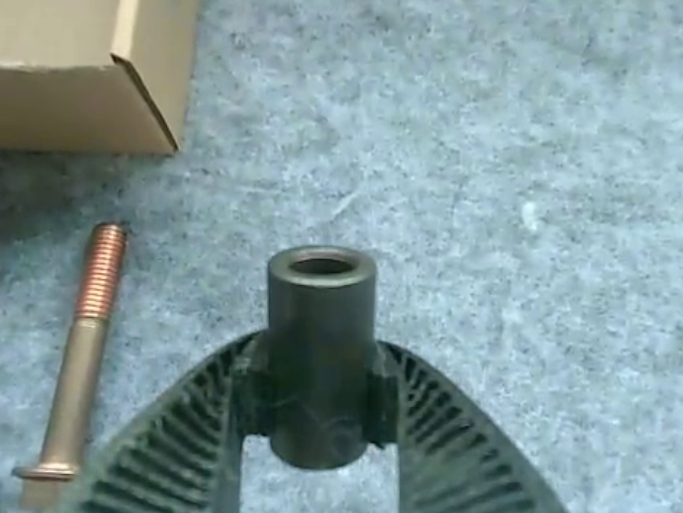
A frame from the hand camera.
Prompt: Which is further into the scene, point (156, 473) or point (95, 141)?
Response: Point (95, 141).

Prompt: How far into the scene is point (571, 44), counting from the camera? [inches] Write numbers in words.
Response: Eight inches.

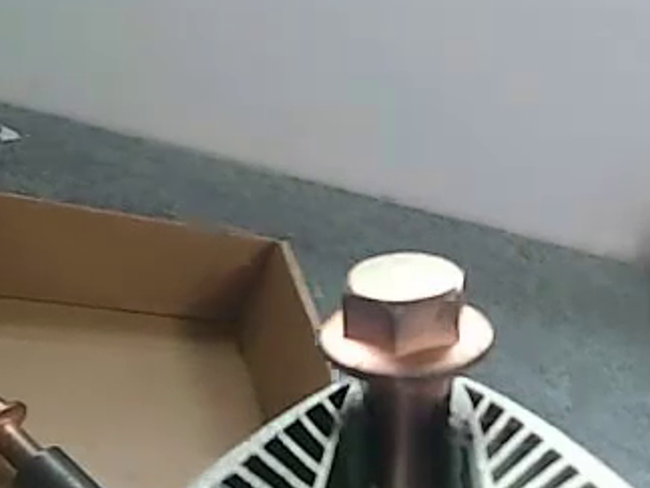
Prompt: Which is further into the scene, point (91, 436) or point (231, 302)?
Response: Point (231, 302).

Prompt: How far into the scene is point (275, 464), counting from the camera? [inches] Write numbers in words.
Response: Four inches.

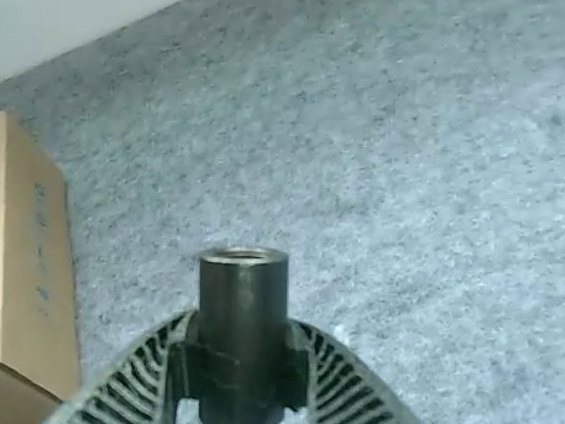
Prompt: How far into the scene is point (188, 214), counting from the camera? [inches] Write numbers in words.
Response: Eleven inches.

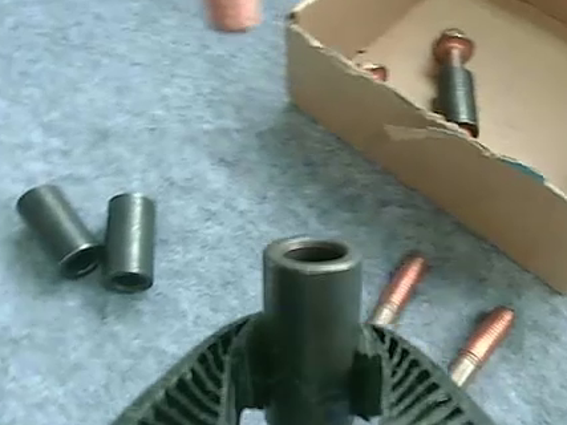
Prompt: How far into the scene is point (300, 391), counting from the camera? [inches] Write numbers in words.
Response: Four inches.

